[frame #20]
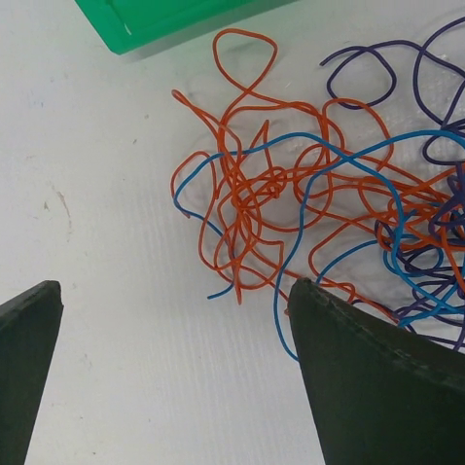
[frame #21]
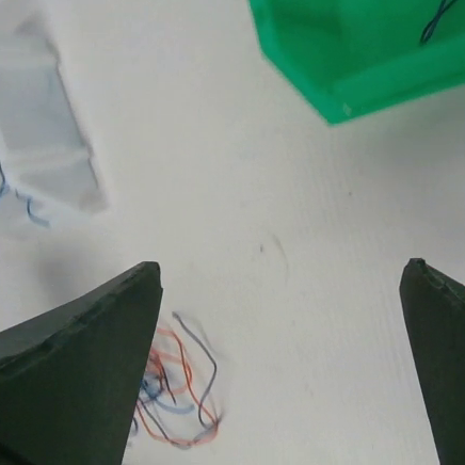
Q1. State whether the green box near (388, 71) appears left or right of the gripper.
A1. right

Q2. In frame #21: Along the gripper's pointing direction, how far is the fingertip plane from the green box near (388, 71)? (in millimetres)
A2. 113

